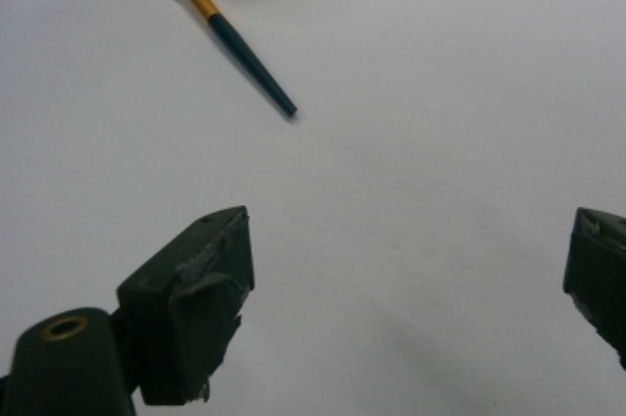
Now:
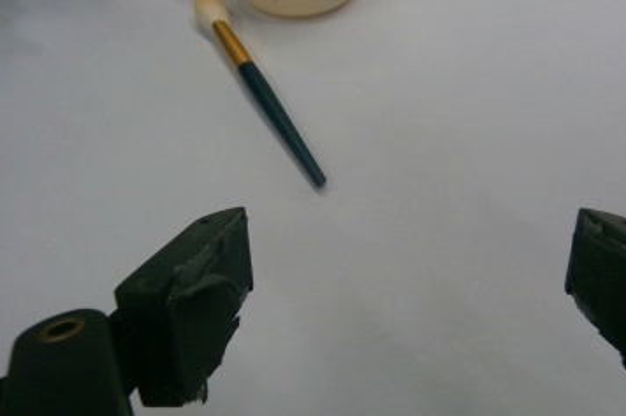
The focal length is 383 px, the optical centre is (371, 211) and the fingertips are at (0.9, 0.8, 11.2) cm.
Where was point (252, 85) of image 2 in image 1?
[221, 33]
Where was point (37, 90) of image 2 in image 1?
[8, 47]
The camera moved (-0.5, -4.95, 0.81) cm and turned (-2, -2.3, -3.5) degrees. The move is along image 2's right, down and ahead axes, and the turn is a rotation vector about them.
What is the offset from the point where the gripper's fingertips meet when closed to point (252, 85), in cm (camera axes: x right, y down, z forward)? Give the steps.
In image 1: (221, 33)
Lens distortion: small
With the camera's turn undone = (221, 33) rotated by (2, 2.3, 3.5) degrees = (248, 11)
Parallax in y = 11 − 85 = -74 px
Pixels from centre = 11 − 211 = -200 px
Depth = (focal length × move down − pixels from centre × move ahead) / parallax = (383 × (-4.95) − (-200) × 0.81) / (-74) = (-1895.85 − (-162)) / (-74) = -1733.85 / (-74) = 23.4 cm
Right of the camera = (x − centre x) × depth / focal length = (252 − 371) × 23.4 / 383 = -7.3 cm
Down from the camera = (y − centre y) × depth / focal length = (85 − 211) × 23.4 / 383 = -7.7 cm
From the fingertips = (right, down, depth) − fingertips = (-7.3, -7.7, 23.4) − (0.9, 0.8, 11.2) = (-8.2, -8.5, 12.2) cm
Between the fingers? no
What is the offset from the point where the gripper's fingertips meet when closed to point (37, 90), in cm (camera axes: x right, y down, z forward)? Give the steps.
In image 1: (8, 47)
Lens distortion: small
With the camera's turn undone = (8, 47) rotated by (2, 2.3, 3.5) degrees = (41, 16)
Parallax in y = 16 − 90 = -74 px
Pixels from centre = 16 − 211 = -195 px
Depth = (focal length × move down − pixels from centre × move ahead) / parallax = (383 × (-4.95) − (-195) × 0.81) / (-74) = (-1895.85 − (-157.95)) / (-74) = -1737.9 / (-74) = 23.5 cm
Right of the camera ≈ -20.7 cm
Down from the camera ≈ -7.5 cm
From the fingertips = (right, down, depth) − fingertips = (-20.7, -7.5, 23.5) − (0.9, 0.8, 11.2) = (-21.6, -8.3, 12.3) cm
Between the fingers? no
